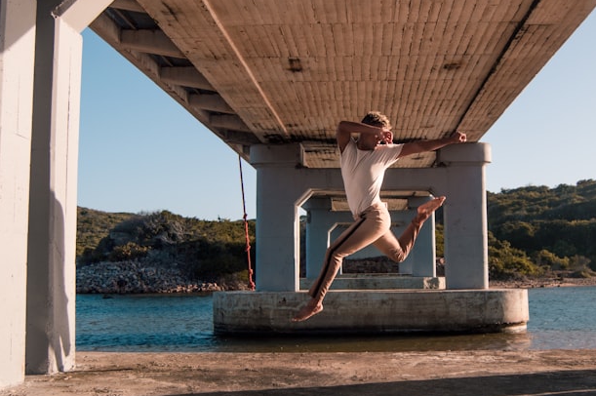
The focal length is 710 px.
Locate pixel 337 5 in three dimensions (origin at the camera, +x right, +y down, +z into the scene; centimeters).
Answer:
(63, -301, 1107)

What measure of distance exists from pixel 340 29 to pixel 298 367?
7.62 metres

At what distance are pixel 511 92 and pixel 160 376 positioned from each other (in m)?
12.4

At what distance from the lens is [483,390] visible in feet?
15.2

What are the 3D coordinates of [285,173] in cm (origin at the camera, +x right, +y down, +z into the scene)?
(-38, -79, 2265)

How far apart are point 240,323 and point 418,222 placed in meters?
15.8

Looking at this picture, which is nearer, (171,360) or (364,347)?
(171,360)

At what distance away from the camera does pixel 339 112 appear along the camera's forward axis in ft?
59.5

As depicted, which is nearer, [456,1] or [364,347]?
[456,1]

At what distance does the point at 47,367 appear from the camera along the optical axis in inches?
229

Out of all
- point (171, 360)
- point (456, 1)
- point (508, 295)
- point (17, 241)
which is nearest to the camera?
point (17, 241)

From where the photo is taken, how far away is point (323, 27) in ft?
39.8

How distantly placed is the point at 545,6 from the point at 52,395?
28.9 ft

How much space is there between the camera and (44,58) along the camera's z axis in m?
5.94

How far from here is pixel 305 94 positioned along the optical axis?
1641 cm

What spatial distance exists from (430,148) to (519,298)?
57.3ft

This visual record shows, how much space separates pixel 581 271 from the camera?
67.2 m

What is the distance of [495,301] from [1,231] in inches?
713

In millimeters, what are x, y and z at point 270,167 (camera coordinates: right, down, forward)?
(-838, -973, 22637)

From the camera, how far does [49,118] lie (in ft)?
19.5

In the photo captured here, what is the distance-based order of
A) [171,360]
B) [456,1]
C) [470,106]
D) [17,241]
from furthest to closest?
[470,106] > [456,1] > [171,360] > [17,241]

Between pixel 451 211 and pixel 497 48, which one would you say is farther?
pixel 451 211

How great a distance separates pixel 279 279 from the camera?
22.4 meters
